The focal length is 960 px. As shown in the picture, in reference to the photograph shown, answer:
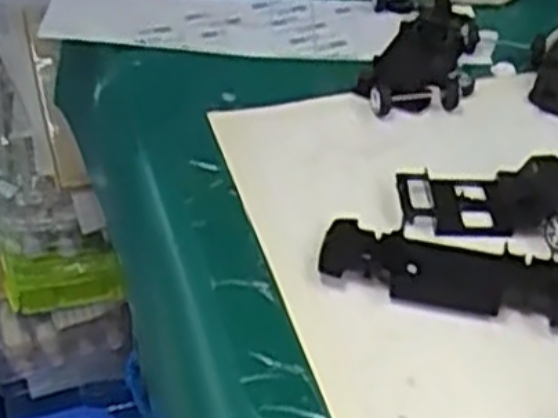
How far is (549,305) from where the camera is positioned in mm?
445

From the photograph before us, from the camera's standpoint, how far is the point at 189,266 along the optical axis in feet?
1.584

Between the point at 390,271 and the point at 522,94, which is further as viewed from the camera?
the point at 522,94

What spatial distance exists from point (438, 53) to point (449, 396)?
0.948 feet

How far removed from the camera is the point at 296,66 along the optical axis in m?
0.618

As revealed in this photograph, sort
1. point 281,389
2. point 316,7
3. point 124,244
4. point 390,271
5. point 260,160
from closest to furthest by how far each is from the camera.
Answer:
point 281,389 < point 390,271 < point 260,160 < point 316,7 < point 124,244

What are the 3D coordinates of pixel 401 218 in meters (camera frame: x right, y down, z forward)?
(0.064, 0.005, 0.500)

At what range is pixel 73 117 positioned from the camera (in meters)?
0.722

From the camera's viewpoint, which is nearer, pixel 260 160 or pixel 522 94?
pixel 260 160

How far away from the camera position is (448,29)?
65.5 centimetres

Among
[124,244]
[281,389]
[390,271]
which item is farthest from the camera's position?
[124,244]

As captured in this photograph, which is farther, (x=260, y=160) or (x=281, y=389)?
(x=260, y=160)

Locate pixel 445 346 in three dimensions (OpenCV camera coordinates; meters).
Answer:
(0.076, 0.063, 0.441)

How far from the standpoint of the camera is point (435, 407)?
1.362 feet

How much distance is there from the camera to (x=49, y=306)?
93.2cm

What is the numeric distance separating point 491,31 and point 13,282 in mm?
507

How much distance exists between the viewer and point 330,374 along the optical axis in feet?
1.384

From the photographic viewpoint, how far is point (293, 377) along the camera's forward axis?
1.379ft

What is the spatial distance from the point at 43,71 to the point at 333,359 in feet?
2.010

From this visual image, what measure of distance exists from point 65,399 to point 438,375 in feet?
2.217

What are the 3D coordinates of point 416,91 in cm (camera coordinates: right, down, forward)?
(8.5, -7.2, 58.8)

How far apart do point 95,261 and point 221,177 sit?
0.401 meters

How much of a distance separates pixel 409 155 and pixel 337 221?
76 millimetres
